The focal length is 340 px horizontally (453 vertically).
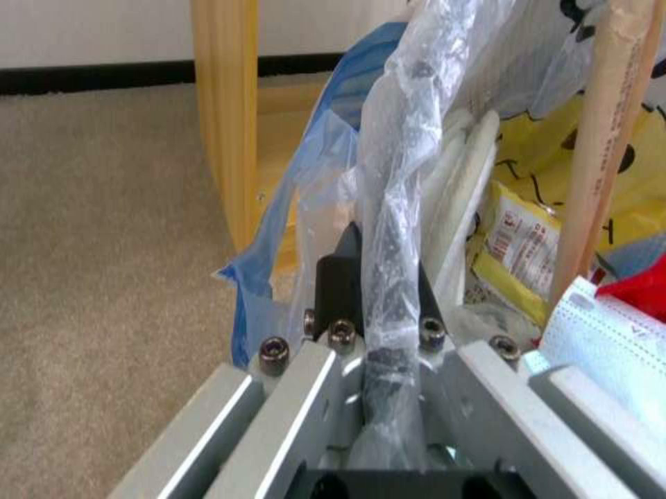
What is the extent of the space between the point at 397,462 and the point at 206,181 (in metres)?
0.753

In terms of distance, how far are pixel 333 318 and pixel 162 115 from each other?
3.082 ft

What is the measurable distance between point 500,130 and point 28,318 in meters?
0.663

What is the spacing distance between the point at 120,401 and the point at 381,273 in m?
0.508

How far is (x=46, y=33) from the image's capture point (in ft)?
2.604

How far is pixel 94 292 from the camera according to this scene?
56.0cm

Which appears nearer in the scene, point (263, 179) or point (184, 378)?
point (184, 378)

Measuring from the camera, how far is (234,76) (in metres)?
0.468

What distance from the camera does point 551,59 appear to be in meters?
0.154

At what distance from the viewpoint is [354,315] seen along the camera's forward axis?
0.347ft

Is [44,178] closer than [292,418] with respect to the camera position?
No

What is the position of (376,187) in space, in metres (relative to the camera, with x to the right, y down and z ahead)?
(0.014, -0.015, 0.109)

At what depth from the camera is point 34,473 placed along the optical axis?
0.409 meters

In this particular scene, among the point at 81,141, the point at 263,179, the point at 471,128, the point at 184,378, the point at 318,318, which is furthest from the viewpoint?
the point at 81,141

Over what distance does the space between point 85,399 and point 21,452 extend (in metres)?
0.073

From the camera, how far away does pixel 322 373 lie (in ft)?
0.272

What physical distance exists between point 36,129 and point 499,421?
1023 mm

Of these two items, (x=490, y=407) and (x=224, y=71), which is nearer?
(x=490, y=407)

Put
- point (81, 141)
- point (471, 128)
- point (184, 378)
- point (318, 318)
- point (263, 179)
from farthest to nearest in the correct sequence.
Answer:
point (81, 141) > point (263, 179) > point (184, 378) > point (471, 128) > point (318, 318)

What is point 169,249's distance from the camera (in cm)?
63.8

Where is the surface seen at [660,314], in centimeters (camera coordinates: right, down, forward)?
(12.4, 1.8, 12.7)

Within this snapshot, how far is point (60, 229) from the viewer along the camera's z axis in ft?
2.038

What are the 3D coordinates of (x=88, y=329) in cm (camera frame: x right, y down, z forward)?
(-37.9, 9.3, 52.3)
